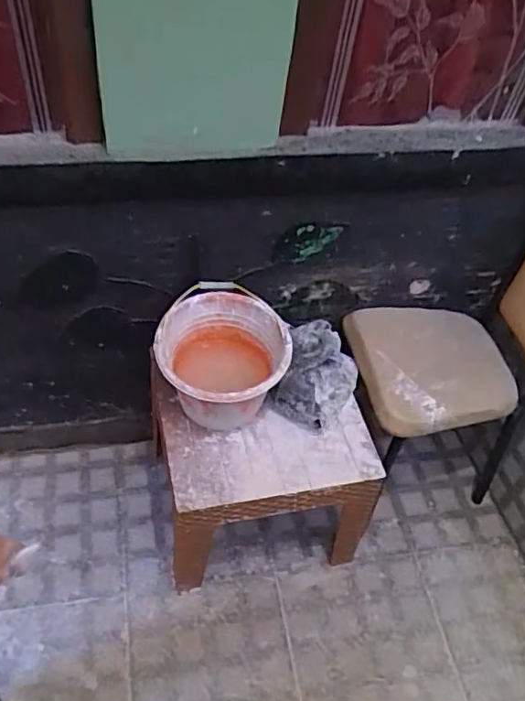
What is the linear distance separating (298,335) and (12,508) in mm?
899

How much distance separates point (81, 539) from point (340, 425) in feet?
2.496

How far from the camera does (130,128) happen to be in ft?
3.928

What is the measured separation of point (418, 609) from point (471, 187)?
1000 mm

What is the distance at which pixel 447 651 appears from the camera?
1336mm

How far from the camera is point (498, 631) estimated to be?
137.6 cm

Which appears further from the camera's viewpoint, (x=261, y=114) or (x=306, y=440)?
(x=306, y=440)

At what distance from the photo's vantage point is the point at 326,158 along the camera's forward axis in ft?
3.475

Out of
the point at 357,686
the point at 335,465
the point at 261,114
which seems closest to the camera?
the point at 261,114

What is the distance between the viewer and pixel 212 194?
1.101 m

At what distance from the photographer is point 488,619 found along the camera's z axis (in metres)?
1.393

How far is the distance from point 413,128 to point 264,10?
48.6 centimetres

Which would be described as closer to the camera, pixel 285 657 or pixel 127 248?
pixel 127 248

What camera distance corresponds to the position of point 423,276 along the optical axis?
4.556 feet

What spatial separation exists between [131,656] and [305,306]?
93.5 cm

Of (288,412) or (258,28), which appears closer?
(258,28)

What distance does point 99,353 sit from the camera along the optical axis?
133.3cm

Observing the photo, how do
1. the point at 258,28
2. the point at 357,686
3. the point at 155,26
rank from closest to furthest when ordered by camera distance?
the point at 258,28
the point at 155,26
the point at 357,686

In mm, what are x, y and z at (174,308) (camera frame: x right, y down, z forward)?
(-183, -82, 1175)

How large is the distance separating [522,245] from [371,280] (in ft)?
1.109

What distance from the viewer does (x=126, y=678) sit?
123.3 cm

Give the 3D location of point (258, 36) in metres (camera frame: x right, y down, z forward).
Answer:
(-0.007, -0.400, 0.782)

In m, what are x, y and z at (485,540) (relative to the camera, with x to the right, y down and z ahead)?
(0.607, 0.522, 1.533)
